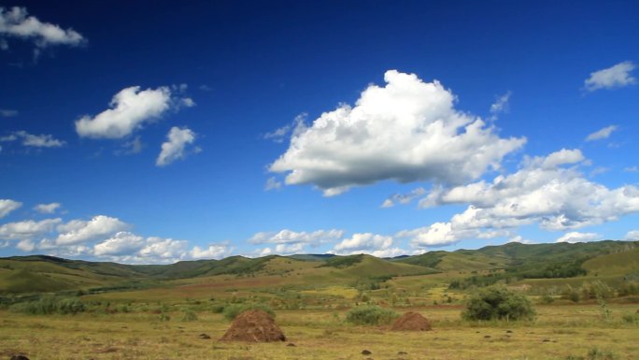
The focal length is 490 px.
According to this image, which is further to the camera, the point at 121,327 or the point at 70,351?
the point at 121,327

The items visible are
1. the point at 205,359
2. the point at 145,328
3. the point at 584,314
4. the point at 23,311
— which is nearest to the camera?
the point at 205,359

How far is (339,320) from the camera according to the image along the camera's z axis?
61688mm

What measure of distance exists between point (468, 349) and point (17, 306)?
2867 inches

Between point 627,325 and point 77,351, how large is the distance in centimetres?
4598

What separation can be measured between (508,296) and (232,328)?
1261 inches

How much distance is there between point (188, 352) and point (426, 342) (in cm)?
1718

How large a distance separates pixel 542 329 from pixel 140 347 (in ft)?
114

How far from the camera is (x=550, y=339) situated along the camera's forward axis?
3634cm

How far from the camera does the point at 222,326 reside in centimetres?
5416

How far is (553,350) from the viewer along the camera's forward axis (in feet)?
100.0

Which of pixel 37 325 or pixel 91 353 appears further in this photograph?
pixel 37 325

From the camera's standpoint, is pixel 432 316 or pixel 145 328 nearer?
pixel 145 328

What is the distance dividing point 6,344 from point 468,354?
2950cm

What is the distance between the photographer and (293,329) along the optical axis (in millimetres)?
50531

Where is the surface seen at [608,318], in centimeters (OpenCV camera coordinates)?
(2946, 1409, 5003)

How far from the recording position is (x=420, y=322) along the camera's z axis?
154 ft

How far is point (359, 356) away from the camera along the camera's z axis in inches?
1127

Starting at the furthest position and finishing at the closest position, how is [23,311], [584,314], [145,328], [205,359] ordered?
[23,311] > [584,314] > [145,328] > [205,359]

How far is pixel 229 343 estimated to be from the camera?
35.4m

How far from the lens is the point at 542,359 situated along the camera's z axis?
1025 inches

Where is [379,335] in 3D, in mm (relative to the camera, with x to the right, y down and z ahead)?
(5304, 13651, 43219)

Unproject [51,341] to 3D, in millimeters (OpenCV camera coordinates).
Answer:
(-18687, 11284, 34281)
